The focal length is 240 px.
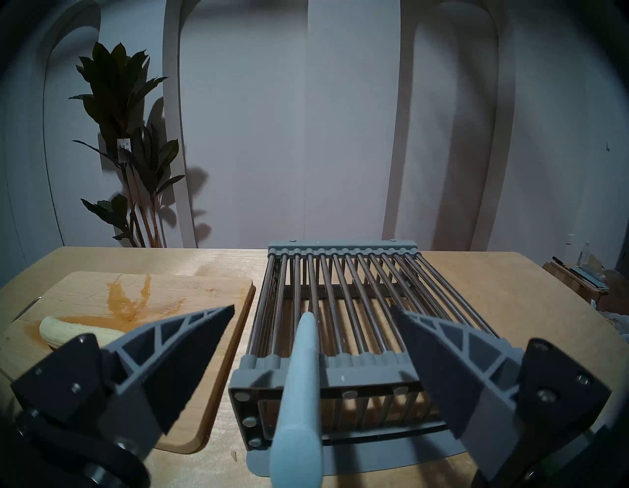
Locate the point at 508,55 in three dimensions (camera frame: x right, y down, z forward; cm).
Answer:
(126.3, -121.6, 114.1)

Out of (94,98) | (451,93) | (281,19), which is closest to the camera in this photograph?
(94,98)

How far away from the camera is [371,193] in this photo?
1.42m

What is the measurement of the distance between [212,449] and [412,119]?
1.75 metres

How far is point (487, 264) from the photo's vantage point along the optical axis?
0.48 m

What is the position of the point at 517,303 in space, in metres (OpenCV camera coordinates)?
(0.345, 0.097, 0.351)

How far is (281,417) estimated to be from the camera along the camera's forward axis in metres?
0.08

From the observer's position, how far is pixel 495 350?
64 mm

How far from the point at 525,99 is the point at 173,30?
2190mm

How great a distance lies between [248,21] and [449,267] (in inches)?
66.20

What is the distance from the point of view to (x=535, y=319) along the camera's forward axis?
31.0 cm

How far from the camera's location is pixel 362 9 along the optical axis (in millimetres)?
1040

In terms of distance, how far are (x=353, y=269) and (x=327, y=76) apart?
1.28m

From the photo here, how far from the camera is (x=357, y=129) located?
4.213 feet

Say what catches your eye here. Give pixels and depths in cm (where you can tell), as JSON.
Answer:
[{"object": "pale blue handle", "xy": [299, 392], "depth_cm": 9.4}, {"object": "rack", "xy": [343, 306]}]

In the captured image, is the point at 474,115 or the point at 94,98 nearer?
the point at 94,98

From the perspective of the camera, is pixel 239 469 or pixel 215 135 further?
pixel 215 135

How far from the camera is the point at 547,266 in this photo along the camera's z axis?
126.2 centimetres
